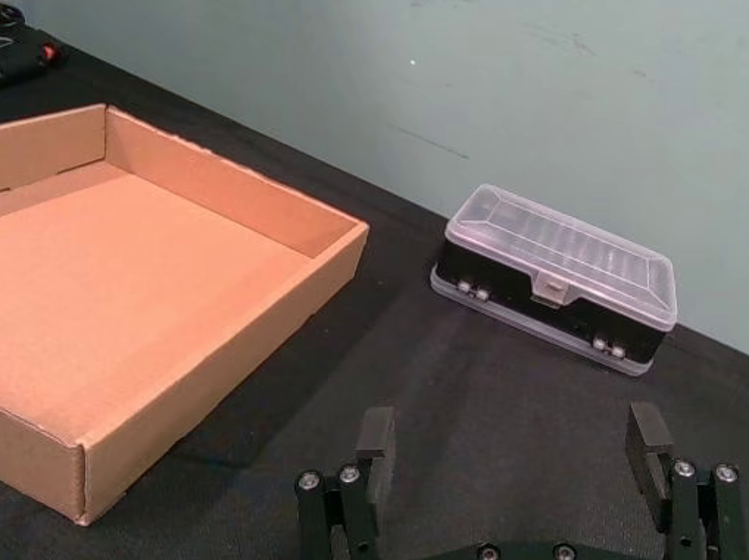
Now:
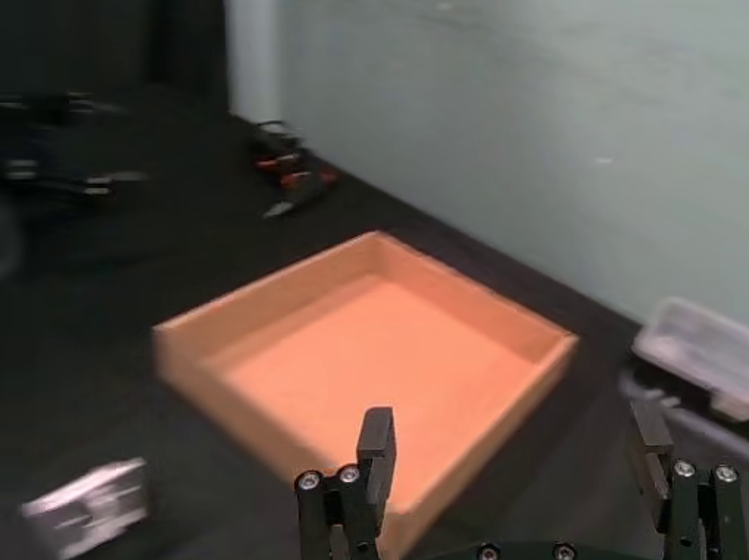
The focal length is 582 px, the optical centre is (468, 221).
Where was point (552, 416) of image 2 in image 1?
[344, 319]
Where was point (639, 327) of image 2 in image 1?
[449, 219]
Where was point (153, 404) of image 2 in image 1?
out of view
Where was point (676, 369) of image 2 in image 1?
[494, 254]
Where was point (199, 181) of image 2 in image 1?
out of view
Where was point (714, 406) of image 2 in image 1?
[535, 291]
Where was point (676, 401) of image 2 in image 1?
[490, 292]
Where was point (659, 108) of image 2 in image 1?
[472, 1]
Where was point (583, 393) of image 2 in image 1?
[384, 292]
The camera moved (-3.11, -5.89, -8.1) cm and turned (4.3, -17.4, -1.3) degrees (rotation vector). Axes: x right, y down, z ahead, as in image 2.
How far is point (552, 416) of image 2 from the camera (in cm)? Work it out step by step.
In image 1: (344, 319)
Lens distortion: small
Corrected for the turn = (344, 319) rotated by (-4.3, 17.4, 1.3) degrees = (520, 362)
Disparity in y = 362 − 416 = -54 px
Pixels from centre = 362 − 221 = 141 px
Depth = (focal length × move down − pixels from centre × move ahead) ÷ disparity = (582 × (-5.89) − 141 × (-8.1)) ÷ (-54) = (-3427.98 − (-1142.1)) ÷ (-54) = -2285.88 ÷ (-54) = 42.3 cm
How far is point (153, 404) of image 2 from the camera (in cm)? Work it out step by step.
In image 1: out of view, so can't triangulate
Estimated depth ≈ 35.7 cm
